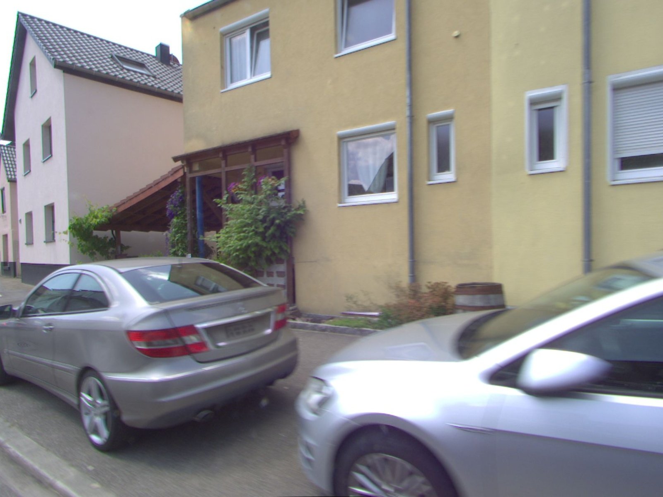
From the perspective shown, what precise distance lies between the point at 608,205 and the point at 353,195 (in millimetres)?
4938

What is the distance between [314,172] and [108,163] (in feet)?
29.6

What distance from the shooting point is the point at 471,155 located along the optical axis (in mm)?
6530

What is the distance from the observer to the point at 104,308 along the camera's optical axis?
3157 mm

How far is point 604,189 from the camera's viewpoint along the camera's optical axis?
5676mm

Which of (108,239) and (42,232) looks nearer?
(108,239)

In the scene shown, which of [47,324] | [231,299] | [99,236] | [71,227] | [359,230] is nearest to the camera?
[231,299]

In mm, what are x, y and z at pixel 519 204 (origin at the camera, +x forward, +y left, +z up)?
(6200, -2841, 637)

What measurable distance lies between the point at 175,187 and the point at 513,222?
845 cm

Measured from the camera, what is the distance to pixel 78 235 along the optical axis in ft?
39.2

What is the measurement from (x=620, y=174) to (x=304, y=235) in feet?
17.2

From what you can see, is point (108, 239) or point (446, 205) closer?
point (446, 205)

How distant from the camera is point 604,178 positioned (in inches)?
223

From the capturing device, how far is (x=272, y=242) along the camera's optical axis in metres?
8.07

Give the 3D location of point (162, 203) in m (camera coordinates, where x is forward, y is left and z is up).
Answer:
(11.97, 5.01, 1.29)

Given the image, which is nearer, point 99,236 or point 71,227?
point 71,227

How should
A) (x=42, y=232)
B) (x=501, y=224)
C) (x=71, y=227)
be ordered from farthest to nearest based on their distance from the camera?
(x=42, y=232), (x=71, y=227), (x=501, y=224)

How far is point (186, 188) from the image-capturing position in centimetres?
1060

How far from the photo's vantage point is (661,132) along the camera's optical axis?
5.46m

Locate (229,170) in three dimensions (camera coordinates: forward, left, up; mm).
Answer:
(9031, 2255, 1659)

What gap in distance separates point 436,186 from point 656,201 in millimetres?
2912

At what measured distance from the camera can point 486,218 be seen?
6.43 meters

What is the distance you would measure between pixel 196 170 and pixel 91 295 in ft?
22.3
